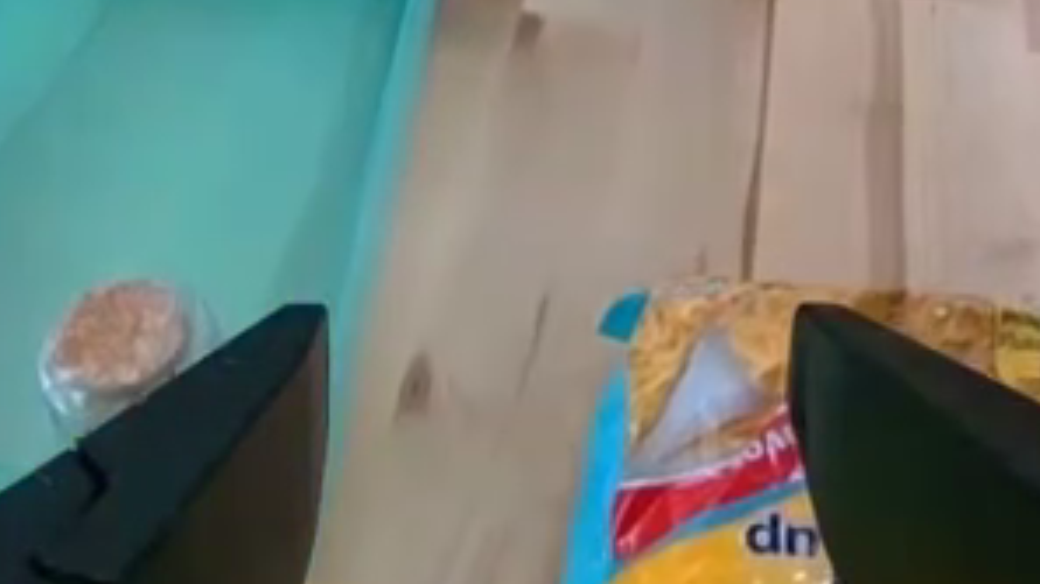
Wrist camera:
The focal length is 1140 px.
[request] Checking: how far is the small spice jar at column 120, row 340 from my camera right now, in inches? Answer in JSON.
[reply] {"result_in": 9.5}
